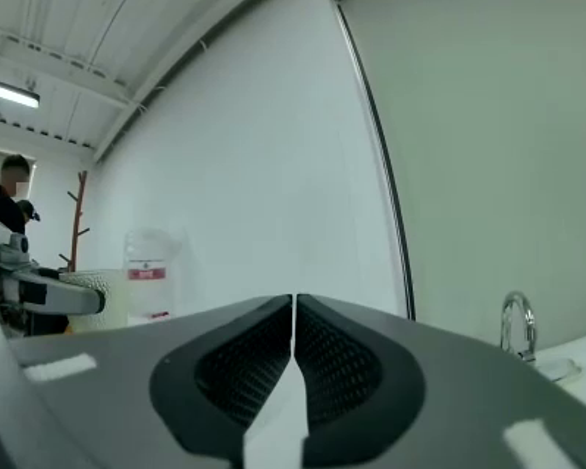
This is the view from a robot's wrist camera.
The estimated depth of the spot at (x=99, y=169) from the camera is 318.5 centimeters.
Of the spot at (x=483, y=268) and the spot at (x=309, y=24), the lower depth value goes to the spot at (x=483, y=268).
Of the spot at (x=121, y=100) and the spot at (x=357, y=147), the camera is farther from the spot at (x=121, y=100).
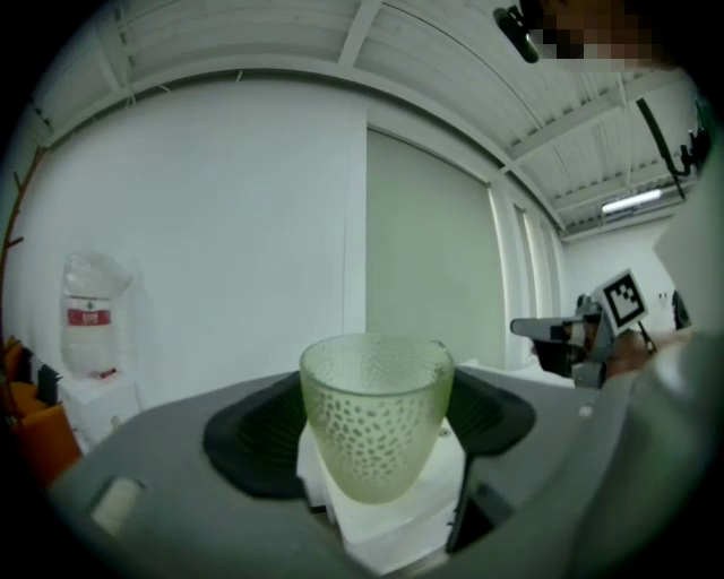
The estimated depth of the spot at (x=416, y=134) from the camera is 116.8 centimeters.
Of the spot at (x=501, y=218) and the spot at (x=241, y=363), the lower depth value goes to the spot at (x=241, y=363).
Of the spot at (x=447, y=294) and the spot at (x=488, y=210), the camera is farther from the spot at (x=488, y=210).
